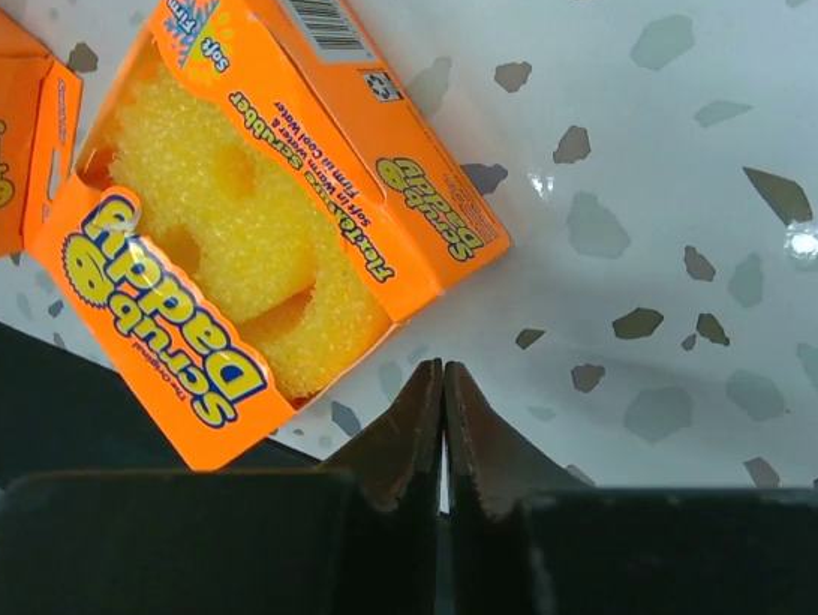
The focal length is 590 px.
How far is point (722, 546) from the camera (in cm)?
3.1
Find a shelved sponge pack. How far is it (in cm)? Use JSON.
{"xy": [261, 209], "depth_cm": 15.7}
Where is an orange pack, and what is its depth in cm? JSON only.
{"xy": [18, 104], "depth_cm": 22.9}
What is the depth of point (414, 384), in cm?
12.3
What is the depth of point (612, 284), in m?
0.16
